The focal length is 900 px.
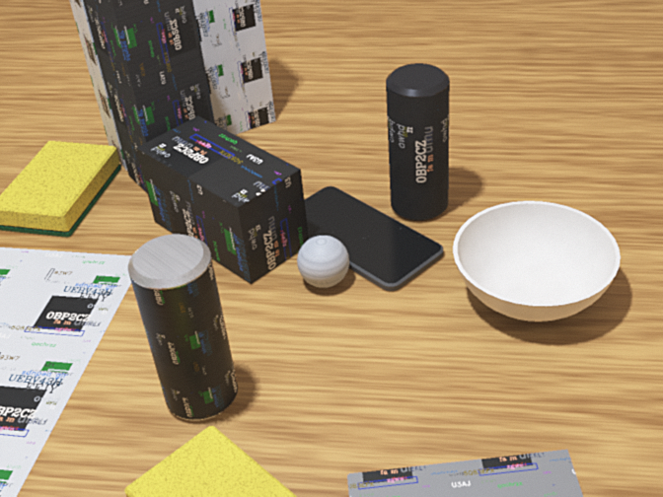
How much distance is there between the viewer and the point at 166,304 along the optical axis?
1.885 feet

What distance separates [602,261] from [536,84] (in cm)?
33.6

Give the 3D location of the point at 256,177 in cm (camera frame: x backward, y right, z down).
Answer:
(-73.8, -6.1, -5.7)

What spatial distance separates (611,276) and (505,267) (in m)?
0.101

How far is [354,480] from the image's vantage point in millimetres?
563

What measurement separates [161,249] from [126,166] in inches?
12.81

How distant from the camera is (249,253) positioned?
74.2 centimetres

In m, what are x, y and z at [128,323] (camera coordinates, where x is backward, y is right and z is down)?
(-0.735, -0.163, 0.061)

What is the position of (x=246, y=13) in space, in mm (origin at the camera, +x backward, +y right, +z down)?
(-878, -82, -227)

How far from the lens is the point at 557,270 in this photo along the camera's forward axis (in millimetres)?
739

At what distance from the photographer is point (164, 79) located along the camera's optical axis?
0.789 m

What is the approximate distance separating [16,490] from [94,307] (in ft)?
0.590

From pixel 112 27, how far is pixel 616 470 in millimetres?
519

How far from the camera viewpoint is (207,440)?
0.584 meters

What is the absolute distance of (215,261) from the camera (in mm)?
788

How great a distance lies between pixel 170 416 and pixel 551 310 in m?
0.287

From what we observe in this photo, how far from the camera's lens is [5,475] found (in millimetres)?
626

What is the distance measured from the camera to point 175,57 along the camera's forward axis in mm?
785
